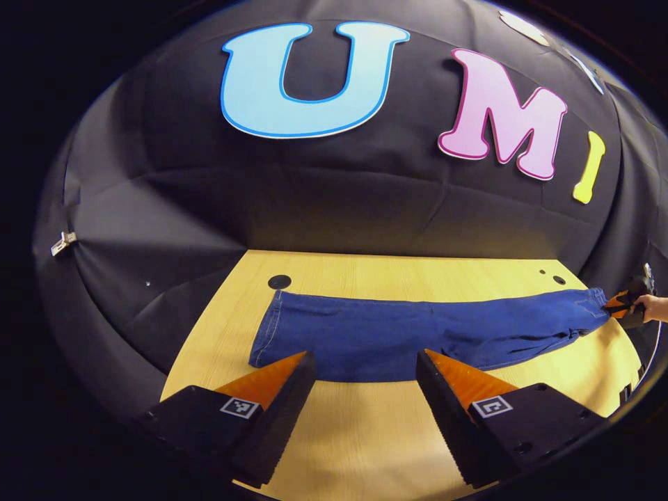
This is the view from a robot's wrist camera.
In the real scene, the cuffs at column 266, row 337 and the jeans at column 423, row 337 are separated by 27.5 centimeters, point to point.
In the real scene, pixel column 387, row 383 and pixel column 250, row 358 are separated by 22.2 centimeters, point to point.
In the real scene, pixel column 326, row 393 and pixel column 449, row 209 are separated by 46.7 centimeters, point to point.
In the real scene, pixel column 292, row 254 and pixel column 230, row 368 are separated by 37.4 centimeters, point to point.
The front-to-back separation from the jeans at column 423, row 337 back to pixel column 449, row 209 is 9.3 centimeters.
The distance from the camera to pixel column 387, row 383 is 26.9 centimeters.
